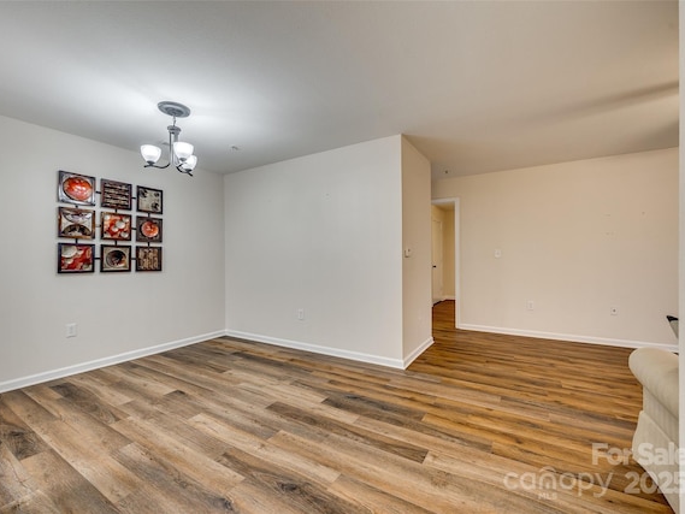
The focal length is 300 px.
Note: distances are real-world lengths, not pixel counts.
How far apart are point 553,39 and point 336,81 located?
1288 mm

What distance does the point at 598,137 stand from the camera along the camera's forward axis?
10.7 feet

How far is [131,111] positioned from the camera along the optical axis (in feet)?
8.07

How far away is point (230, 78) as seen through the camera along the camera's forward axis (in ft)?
6.75

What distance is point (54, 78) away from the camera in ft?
6.58

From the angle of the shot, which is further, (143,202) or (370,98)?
(143,202)

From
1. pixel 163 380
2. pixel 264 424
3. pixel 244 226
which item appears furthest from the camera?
pixel 244 226

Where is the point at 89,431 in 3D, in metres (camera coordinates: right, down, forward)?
(-1.66, 1.15, 1.94)

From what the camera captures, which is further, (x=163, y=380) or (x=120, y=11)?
(x=163, y=380)

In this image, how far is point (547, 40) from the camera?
1.79m

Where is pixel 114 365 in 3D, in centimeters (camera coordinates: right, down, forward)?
(-242, 115, 313)

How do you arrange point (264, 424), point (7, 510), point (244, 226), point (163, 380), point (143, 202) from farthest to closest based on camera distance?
point (244, 226), point (143, 202), point (163, 380), point (264, 424), point (7, 510)

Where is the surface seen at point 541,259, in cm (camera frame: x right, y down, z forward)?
(269, 3, 426)

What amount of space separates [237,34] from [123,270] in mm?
2840

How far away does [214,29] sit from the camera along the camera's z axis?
1.63 meters

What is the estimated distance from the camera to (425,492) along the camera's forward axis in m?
1.48

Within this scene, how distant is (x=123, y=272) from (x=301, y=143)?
8.02ft

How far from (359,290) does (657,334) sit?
354 centimetres

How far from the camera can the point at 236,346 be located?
3884 mm

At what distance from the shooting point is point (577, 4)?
1.54 meters

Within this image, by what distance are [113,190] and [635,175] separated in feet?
19.7

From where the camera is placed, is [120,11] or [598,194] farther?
[598,194]

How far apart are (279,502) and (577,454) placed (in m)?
1.65
